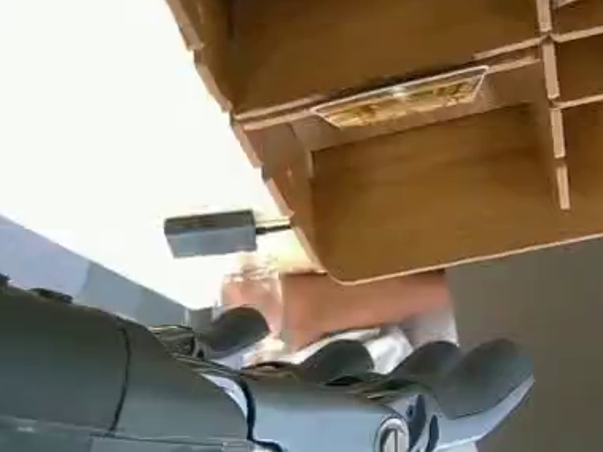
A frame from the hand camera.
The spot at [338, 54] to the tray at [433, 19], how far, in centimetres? around 3.4 cm
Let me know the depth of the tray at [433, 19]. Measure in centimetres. around 22.1 cm
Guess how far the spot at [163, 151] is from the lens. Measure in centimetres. around 44.6 cm
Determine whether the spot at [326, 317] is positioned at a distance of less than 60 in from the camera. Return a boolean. true
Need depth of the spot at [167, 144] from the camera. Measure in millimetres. around 439 mm
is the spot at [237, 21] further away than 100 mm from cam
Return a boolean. true
